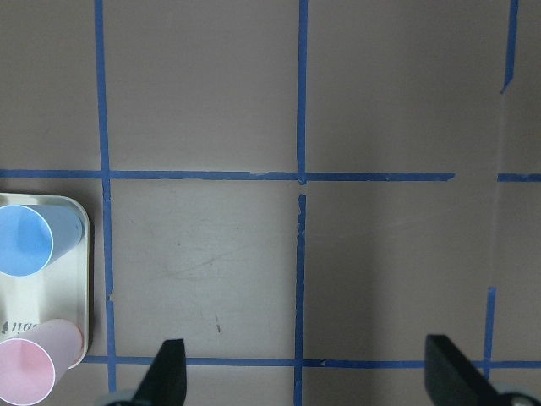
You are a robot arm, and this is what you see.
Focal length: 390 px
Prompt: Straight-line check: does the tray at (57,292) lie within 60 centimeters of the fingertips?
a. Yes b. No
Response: a.

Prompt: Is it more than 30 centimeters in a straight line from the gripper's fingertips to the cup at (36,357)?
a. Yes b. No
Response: a.

